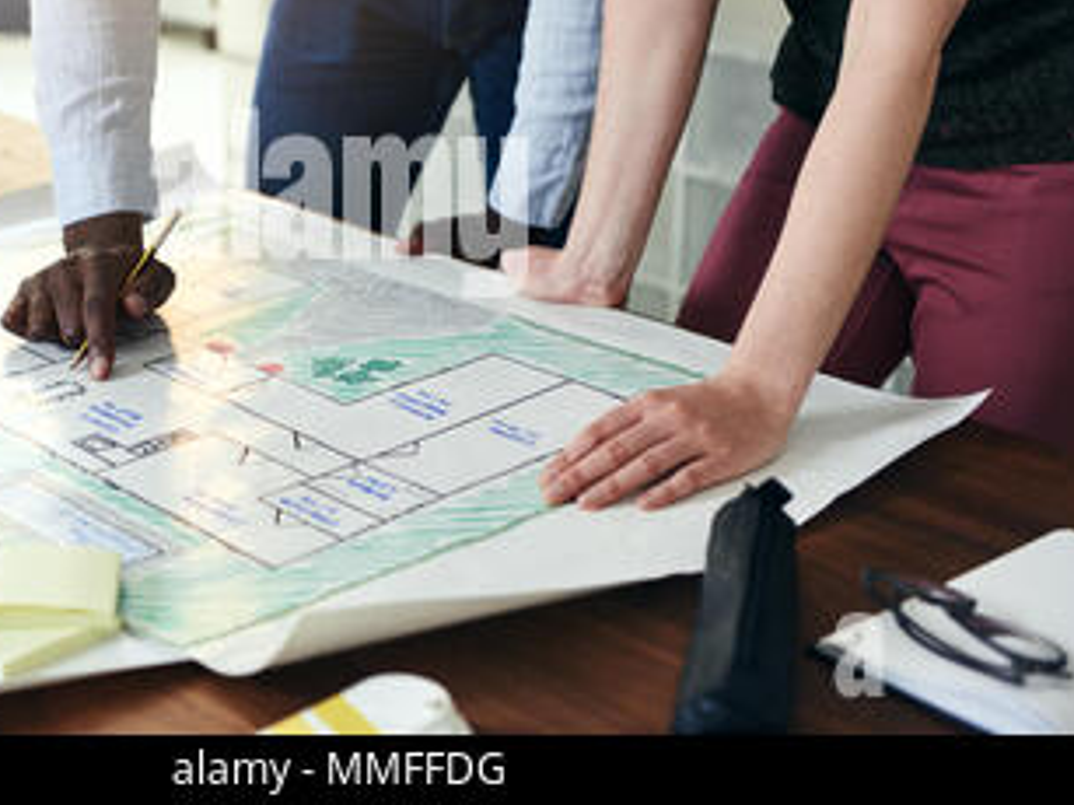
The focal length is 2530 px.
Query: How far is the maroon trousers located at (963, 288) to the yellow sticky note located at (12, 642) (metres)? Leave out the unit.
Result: 0.90
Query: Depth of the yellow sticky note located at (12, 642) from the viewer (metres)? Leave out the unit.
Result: 1.50
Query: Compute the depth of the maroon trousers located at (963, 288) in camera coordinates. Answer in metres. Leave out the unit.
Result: 2.03
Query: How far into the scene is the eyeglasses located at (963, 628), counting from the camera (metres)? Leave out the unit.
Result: 1.52
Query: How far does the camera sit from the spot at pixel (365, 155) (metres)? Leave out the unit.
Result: 2.63
